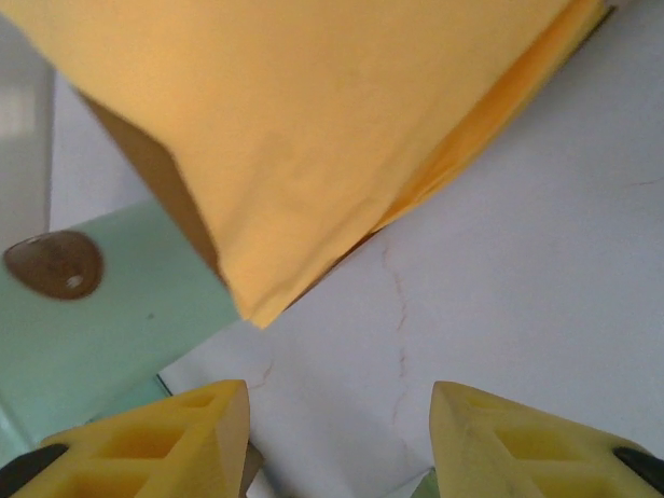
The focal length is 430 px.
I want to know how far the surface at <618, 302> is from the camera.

The depth is 13.1 cm.

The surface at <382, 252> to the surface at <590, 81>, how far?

Straight line: 10.0 cm.

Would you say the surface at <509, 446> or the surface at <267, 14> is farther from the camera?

My answer is the surface at <267, 14>.

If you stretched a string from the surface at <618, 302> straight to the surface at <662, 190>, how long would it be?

About 3.8 cm, straight-line.

